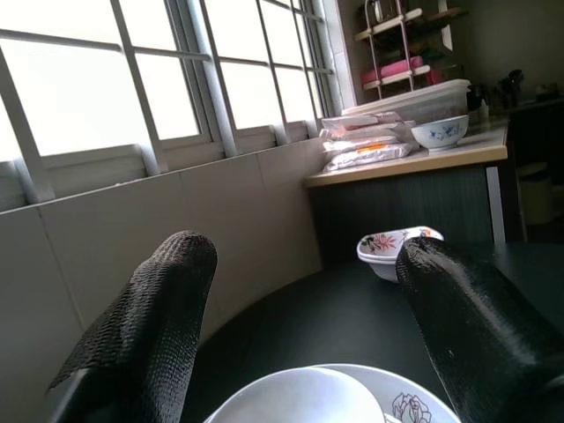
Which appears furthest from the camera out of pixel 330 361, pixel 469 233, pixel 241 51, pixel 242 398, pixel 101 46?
pixel 241 51

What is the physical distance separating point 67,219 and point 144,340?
38.9 centimetres

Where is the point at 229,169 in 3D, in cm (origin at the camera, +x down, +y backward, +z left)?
(-7.2, -62.9, 9.6)

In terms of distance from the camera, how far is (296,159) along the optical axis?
0.82m

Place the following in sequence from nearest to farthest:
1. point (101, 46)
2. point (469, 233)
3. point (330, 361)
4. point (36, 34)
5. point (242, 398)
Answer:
point (242, 398) < point (330, 361) < point (36, 34) < point (101, 46) < point (469, 233)

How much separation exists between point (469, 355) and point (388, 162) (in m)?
0.72

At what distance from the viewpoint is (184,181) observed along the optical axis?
53.8cm

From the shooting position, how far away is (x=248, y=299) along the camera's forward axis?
0.63 metres

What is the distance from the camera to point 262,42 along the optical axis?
877mm

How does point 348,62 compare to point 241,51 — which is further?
point 348,62

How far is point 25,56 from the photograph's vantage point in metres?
0.45

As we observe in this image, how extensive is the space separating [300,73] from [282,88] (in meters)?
0.10

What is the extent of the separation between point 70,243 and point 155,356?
0.39 m

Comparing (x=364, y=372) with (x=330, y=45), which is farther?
(x=330, y=45)

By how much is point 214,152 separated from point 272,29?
1.409ft

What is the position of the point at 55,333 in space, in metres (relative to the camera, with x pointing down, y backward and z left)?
(0.125, -0.363, 0.233)

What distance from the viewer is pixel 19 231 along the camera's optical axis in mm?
351

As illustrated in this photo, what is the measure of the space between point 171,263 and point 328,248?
2.617ft

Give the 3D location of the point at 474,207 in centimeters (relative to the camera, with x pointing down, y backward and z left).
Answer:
(-0.6, -66.9, -35.5)

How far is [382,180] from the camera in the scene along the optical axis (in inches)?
29.72

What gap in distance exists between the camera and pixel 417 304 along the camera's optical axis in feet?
0.29

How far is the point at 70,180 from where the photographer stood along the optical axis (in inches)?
19.02

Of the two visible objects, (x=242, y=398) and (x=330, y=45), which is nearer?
(x=242, y=398)
